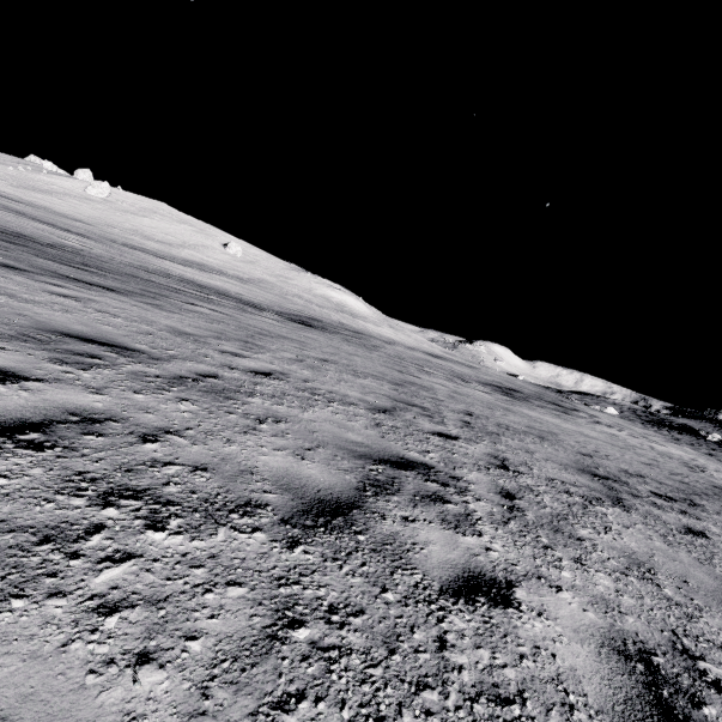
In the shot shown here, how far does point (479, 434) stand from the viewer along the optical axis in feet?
25.8

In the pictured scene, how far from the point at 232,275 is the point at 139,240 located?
45.2 ft

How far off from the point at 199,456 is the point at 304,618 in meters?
1.58

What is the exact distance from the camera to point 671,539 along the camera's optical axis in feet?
17.2

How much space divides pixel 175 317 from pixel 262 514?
300 inches

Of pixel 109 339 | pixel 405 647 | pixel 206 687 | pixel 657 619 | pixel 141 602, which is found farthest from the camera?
pixel 109 339

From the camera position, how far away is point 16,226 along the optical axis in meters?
19.0

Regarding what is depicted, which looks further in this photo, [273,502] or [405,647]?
[273,502]

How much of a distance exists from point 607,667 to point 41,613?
285 centimetres

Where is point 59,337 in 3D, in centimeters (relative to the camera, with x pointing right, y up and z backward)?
(-365, 29, -459)

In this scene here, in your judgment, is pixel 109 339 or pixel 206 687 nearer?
pixel 206 687

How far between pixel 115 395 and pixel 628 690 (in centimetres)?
423

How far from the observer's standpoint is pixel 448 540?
303 cm

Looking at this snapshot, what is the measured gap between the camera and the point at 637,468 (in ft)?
36.4

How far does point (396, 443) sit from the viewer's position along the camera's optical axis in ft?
16.9

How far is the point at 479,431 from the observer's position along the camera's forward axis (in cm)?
814

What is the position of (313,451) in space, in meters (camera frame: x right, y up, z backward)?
(-0.48, -0.92, -3.84)

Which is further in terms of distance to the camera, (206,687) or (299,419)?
(299,419)

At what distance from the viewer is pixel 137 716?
1.20 meters

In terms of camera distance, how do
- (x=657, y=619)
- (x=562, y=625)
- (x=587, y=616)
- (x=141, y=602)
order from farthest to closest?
(x=657, y=619)
(x=587, y=616)
(x=562, y=625)
(x=141, y=602)

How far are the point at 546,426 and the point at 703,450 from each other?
48975 millimetres

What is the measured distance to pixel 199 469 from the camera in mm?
2761

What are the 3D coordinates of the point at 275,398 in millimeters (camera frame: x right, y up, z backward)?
(-1175, -515, -5264)
